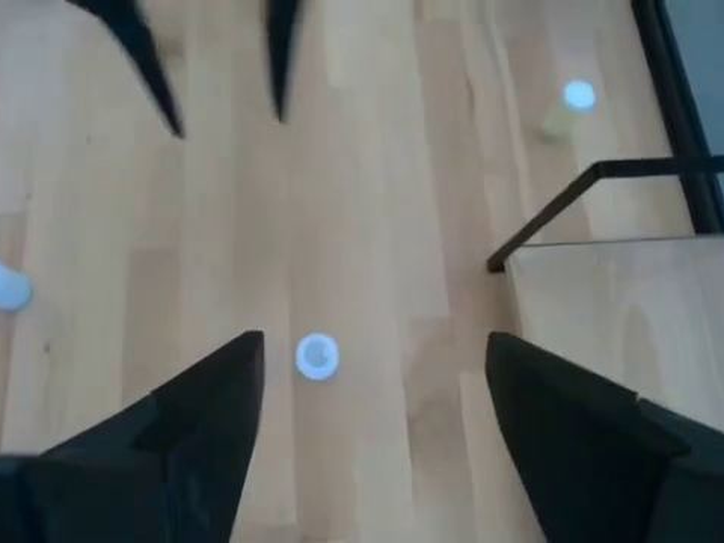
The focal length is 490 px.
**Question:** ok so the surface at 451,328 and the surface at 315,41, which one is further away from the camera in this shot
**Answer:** The surface at 315,41 sits farther back.

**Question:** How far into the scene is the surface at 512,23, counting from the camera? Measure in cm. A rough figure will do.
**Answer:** Close to 53 centimetres.

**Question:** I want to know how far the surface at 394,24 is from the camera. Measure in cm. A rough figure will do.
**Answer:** Around 52 centimetres.

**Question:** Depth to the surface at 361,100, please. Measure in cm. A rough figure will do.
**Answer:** Roughly 49 centimetres from the viewpoint.

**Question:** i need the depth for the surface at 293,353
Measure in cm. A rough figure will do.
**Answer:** About 42 centimetres from the camera.

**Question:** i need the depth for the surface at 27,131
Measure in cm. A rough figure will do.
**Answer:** I'd say 45 centimetres.

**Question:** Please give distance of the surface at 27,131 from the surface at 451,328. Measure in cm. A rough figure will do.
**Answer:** My estimate is 44 centimetres.

